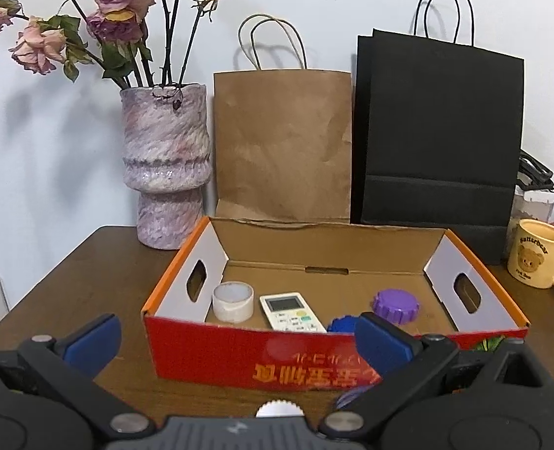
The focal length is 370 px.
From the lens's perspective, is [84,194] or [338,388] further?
[84,194]

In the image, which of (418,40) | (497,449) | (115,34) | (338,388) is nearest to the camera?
(497,449)

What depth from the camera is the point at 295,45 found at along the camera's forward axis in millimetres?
527

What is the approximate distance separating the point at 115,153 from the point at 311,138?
0.341m

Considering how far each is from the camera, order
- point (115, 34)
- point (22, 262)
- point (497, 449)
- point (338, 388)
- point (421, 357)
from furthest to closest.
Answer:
point (22, 262) > point (115, 34) > point (338, 388) > point (421, 357) > point (497, 449)

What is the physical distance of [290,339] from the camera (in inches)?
10.23

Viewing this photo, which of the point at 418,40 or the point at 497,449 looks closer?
the point at 497,449

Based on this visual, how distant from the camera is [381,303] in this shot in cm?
39.2

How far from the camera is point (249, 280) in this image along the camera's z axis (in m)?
0.460

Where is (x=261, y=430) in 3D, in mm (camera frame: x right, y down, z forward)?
(-2, 36, 58)

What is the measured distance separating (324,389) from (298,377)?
2.9 centimetres

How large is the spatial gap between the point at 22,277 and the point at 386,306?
2.546ft

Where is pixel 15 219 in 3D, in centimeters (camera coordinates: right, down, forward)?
(-55.7, -1.2, 64.4)

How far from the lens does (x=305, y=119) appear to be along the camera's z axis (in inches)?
19.99

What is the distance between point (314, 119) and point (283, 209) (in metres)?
0.139

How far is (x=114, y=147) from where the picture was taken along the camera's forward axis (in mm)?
591

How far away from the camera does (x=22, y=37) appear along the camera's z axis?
0.316 meters

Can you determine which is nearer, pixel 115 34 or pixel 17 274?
pixel 115 34

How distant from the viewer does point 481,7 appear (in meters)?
0.484

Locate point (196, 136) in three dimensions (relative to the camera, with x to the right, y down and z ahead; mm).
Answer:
(-110, -122, 488)

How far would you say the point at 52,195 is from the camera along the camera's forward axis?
2.050ft

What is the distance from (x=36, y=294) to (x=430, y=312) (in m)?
0.489

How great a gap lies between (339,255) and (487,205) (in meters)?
0.248
